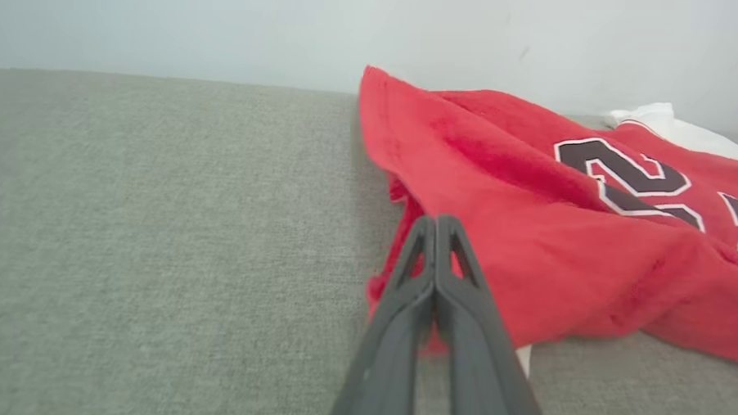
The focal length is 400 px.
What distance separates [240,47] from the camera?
1.545ft

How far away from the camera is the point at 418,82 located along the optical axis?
49.6cm

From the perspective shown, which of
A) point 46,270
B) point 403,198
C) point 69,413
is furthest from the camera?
point 403,198

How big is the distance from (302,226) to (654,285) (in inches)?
6.41

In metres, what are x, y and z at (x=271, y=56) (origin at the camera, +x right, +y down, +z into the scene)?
(-0.111, -0.173, 0.478)

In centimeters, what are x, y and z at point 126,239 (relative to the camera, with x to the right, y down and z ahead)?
(-10.5, 1.4, 18.6)

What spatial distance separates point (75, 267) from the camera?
173 millimetres

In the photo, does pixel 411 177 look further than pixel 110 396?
Yes

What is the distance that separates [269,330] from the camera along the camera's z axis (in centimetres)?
15.5

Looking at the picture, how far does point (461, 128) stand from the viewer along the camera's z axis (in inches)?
9.24

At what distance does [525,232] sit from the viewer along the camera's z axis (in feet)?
0.535

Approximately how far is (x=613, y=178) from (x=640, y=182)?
19 millimetres

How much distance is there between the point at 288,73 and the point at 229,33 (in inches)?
2.85

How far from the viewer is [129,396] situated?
0.135 metres

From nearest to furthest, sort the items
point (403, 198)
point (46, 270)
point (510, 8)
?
point (46, 270), point (403, 198), point (510, 8)

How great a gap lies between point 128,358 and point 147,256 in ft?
0.155

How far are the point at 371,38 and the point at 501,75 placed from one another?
171 millimetres

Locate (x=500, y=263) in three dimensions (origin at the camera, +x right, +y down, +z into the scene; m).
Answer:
(0.049, 0.021, 0.143)

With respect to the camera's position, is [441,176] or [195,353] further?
[441,176]

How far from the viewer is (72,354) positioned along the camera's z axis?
0.476ft

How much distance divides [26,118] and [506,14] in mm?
445

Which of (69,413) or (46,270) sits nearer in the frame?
(69,413)

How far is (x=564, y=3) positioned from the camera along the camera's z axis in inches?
17.23
